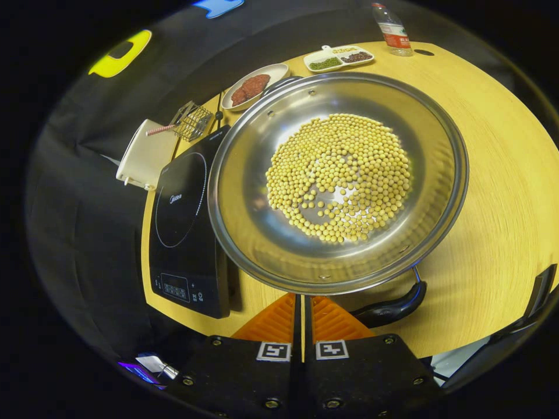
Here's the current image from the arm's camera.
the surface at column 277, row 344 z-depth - 6.3 cm
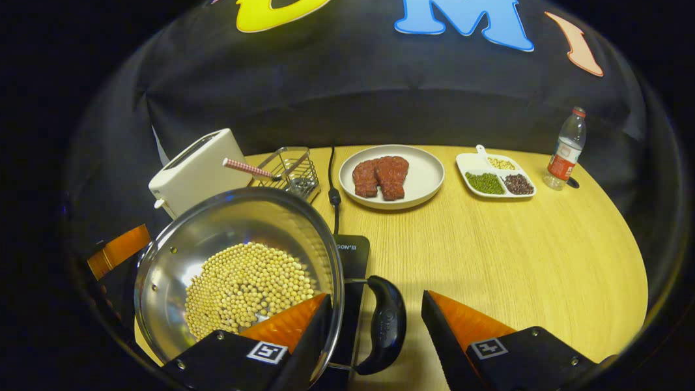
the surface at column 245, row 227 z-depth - 24.7 cm
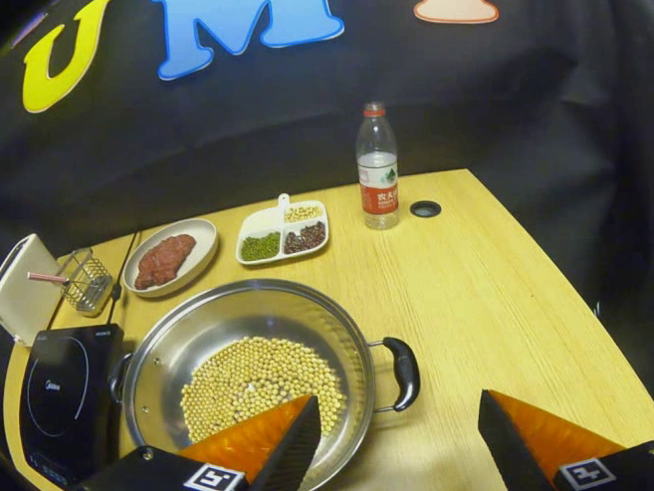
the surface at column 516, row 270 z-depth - 38.3 cm
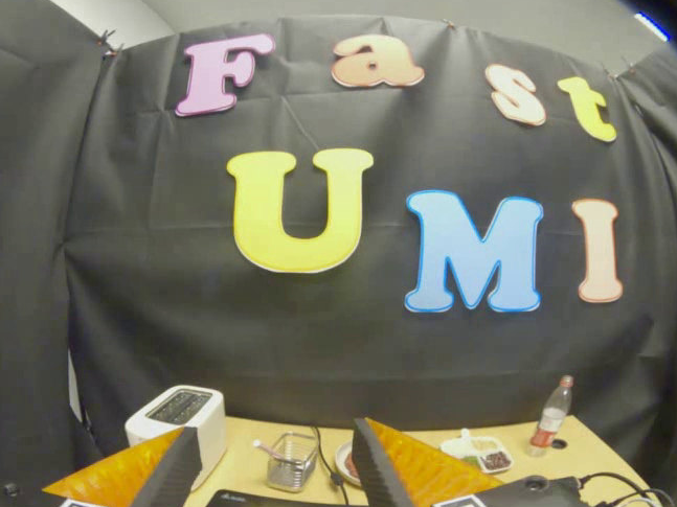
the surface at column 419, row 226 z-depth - 78.7 cm
